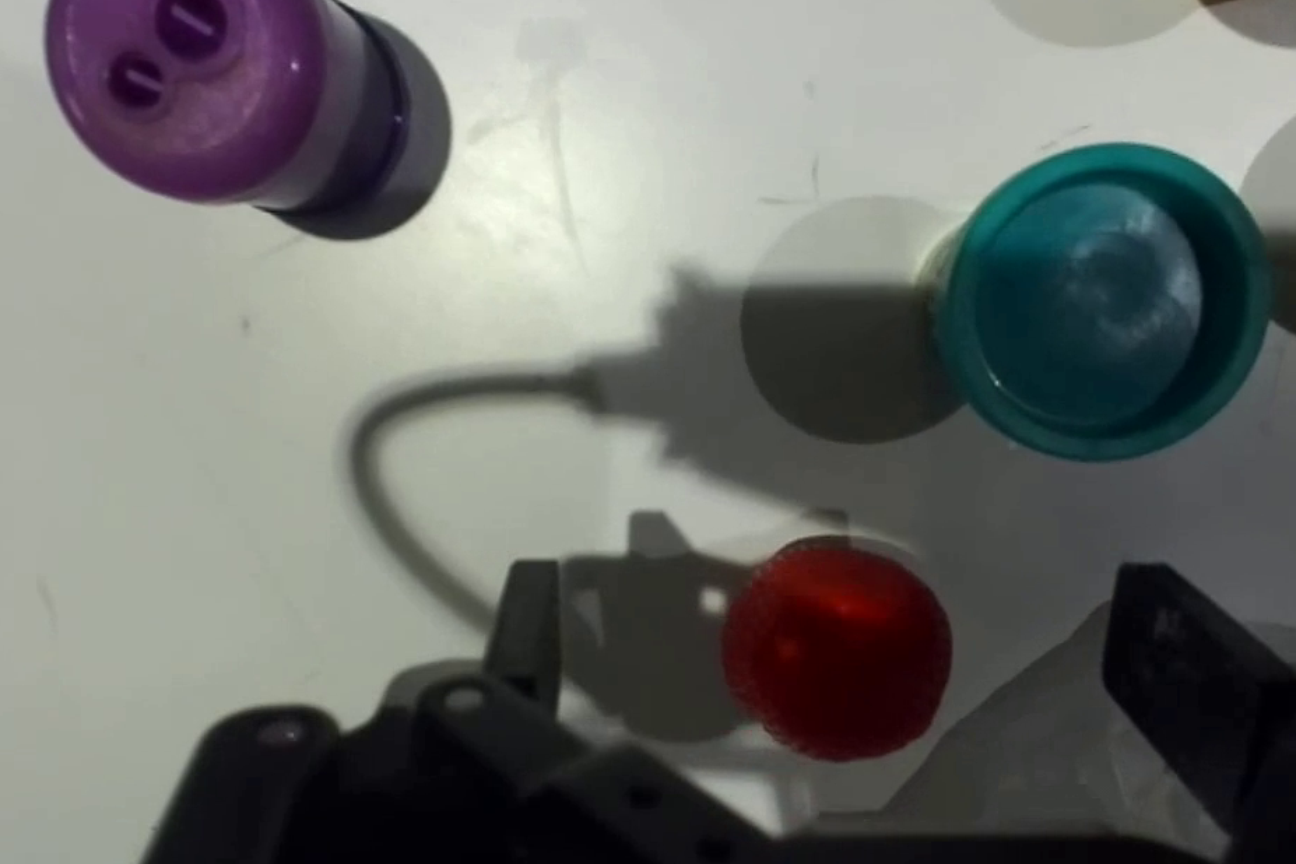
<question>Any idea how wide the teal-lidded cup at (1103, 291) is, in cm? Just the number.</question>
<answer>5.0</answer>
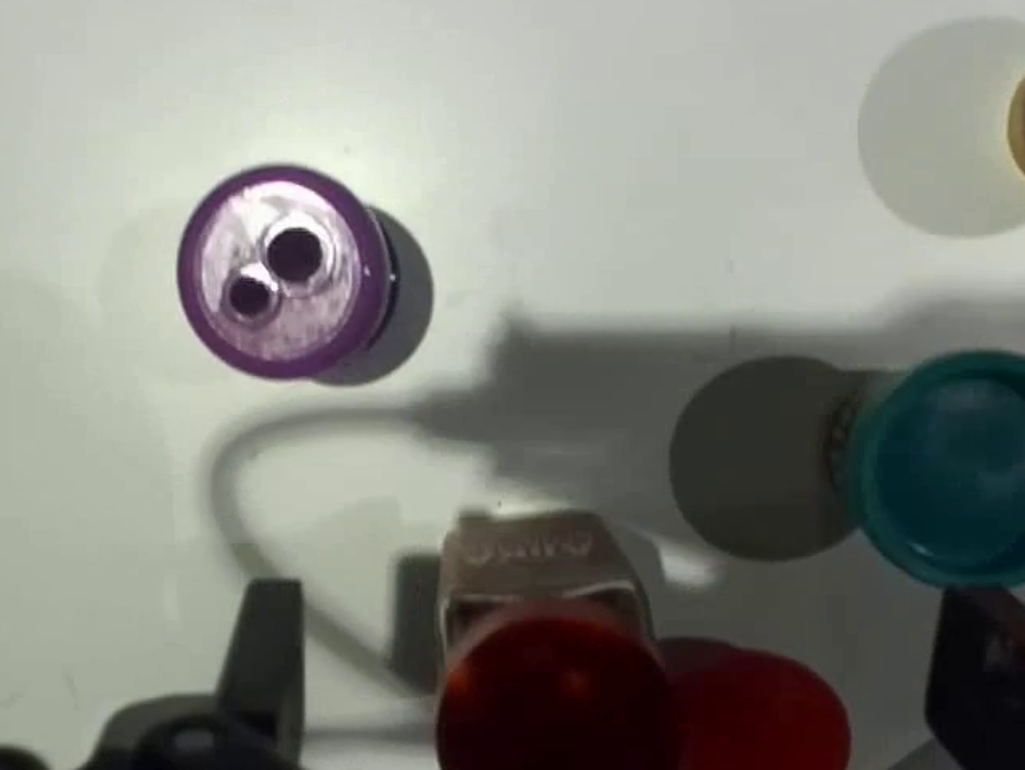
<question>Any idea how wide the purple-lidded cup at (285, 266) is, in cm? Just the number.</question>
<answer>4.6</answer>
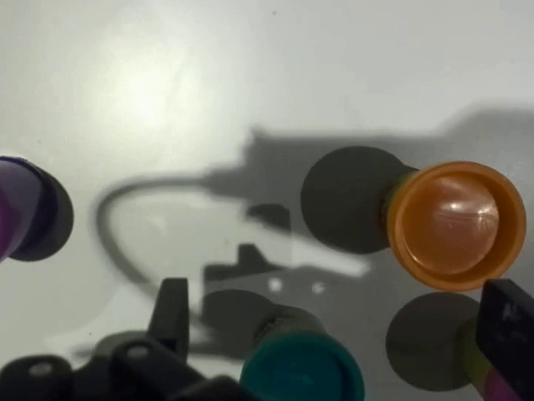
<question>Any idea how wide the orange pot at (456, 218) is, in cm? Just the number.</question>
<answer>5.0</answer>
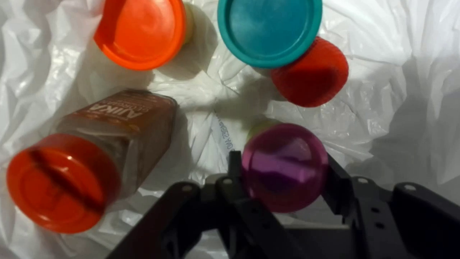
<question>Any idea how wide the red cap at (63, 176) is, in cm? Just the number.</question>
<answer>4.1</answer>
